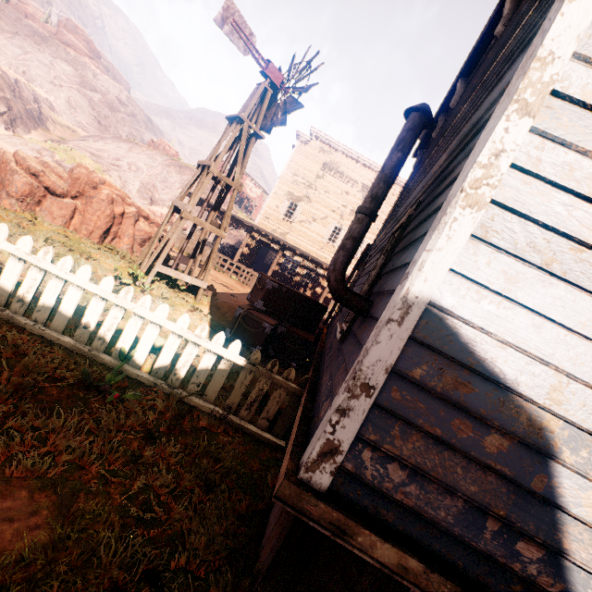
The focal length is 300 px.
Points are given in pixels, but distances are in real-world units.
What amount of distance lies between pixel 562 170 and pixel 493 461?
1593 mm

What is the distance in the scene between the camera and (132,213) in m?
10.1

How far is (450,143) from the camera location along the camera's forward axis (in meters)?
3.35

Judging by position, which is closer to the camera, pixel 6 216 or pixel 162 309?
pixel 162 309

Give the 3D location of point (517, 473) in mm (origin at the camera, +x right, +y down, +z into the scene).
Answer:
(1188, 950, 1587)

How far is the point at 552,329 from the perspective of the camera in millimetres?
1578

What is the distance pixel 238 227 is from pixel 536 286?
29457 millimetres

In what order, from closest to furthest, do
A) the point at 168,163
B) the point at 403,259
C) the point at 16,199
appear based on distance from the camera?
the point at 403,259
the point at 16,199
the point at 168,163

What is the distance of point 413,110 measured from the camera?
2.67 m

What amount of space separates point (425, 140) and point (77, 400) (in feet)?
31.1

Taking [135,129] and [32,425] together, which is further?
[135,129]

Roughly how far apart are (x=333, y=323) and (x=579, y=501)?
19.1 feet

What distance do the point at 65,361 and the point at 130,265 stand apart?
5.81 metres

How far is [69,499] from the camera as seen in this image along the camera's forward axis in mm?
2086

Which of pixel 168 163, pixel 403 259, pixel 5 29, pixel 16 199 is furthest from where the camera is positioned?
pixel 5 29

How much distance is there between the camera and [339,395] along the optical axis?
1.76m

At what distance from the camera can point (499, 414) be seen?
160cm

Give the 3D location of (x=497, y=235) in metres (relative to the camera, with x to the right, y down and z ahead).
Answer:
(1.09, -0.33, 1.60)

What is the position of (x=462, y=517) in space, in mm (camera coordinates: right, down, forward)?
(917, 1217, 1626)

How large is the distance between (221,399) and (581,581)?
385cm

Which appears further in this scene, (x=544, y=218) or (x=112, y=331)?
(x=112, y=331)

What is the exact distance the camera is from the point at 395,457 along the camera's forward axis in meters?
1.66

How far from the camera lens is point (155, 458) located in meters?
2.87
